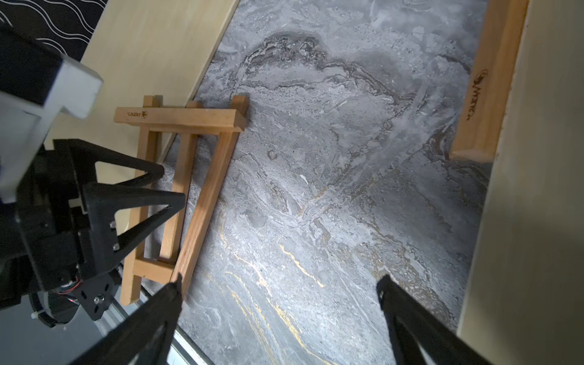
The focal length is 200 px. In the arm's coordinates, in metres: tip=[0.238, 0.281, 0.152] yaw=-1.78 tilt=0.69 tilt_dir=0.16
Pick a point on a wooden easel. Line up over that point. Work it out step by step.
Wooden easel: pixel (191, 120)
Going straight down, the gripper lands at: (320, 250)
Offset right in the picture ≈ -0.154 m
Offset up in the picture ≈ 0.145 m
Picture right, in the arm's axes = (cos(yaw), sin(yaw)) = (cos(-1.78), sin(-1.78)) = (-0.208, -0.978)
Picture up, in the arm's axes = (-sin(yaw), cos(yaw)) = (0.978, -0.208)
Move = offset right × picture right + offset up × picture up = -0.154 × (-0.208, -0.978) + 0.145 × (0.978, -0.208) = (0.174, 0.120) m
Goal = tip + move = (0.238, 0.281) + (0.174, 0.120) = (0.412, 0.401) m
Distance to move = √(0.174² + 0.120²) = 0.211 m
Lined up before moving (within 0.02 m)? 0.211 ≥ 0.02, so no
